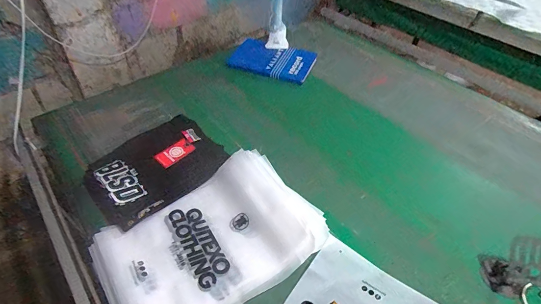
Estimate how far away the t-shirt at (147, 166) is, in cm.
76.2
